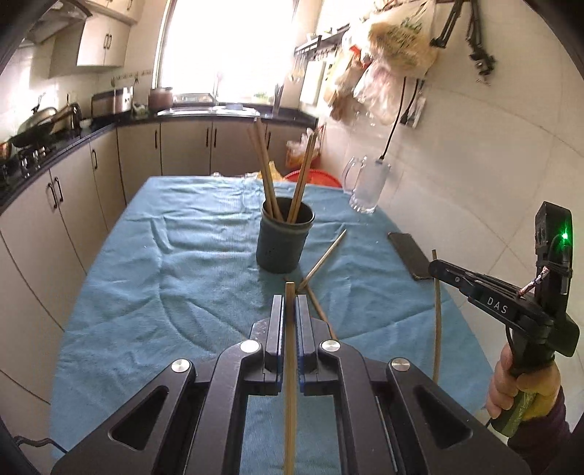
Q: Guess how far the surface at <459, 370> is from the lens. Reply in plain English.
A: In this image, the depth of the surface at <459, 370> is roughly 9.9 inches.
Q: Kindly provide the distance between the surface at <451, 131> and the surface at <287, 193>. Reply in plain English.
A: The straight-line distance between the surface at <451, 131> and the surface at <287, 193> is 20.9 inches.
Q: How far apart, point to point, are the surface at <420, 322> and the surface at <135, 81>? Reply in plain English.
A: Measured in 3D, the distance from the surface at <420, 322> to the surface at <135, 81> is 93.5 inches.
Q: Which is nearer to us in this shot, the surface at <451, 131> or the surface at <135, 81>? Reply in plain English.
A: Of the surface at <135, 81> and the surface at <451, 131>, the one nearer the lens is the surface at <451, 131>.
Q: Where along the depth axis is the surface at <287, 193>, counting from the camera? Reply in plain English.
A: Seen from the camera, the surface at <287, 193> lies at a depth of 24.0 inches.
